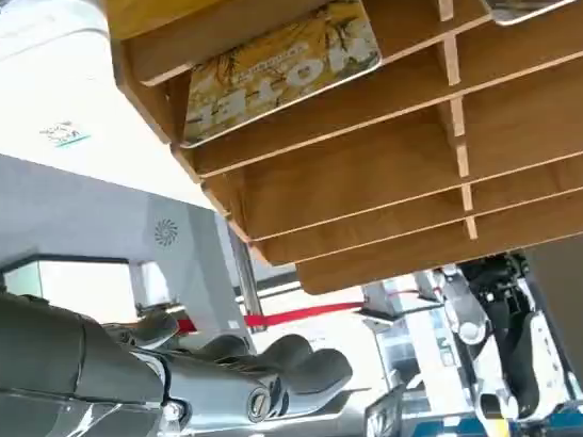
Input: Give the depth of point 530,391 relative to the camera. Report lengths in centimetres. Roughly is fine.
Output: 189 centimetres.
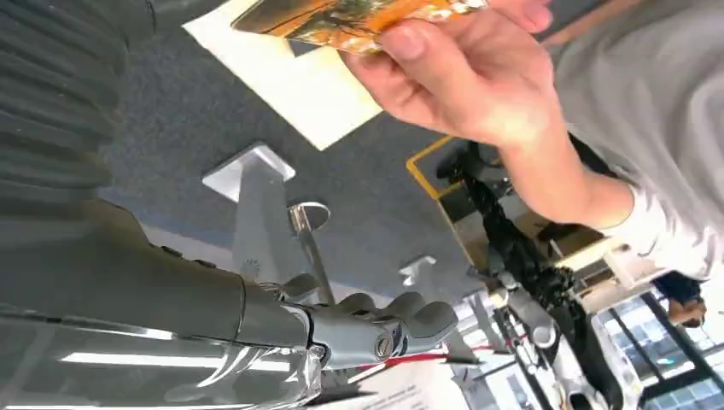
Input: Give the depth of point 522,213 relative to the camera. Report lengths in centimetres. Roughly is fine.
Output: 265 centimetres.
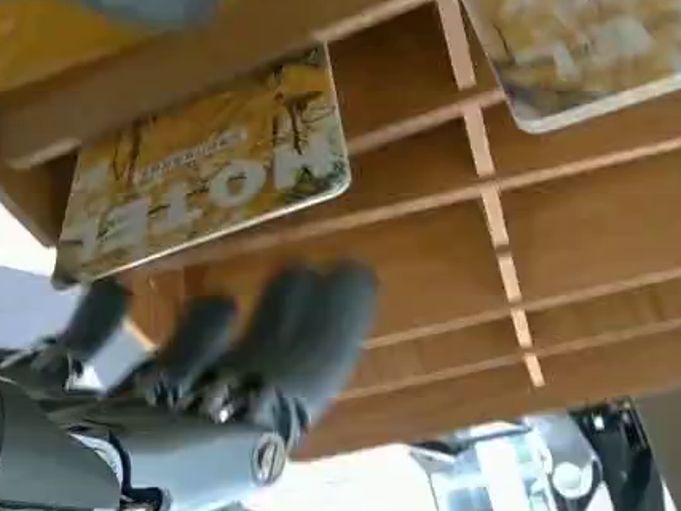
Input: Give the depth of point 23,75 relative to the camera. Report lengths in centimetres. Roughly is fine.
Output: 14 centimetres.
